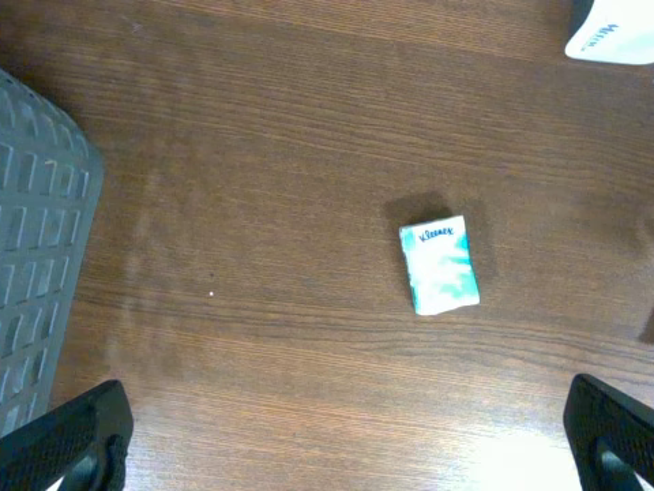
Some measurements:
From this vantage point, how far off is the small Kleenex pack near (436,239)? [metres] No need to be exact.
roughly 0.36m
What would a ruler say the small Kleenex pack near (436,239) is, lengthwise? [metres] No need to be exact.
roughly 0.07m
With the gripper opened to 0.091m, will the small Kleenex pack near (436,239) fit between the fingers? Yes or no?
yes
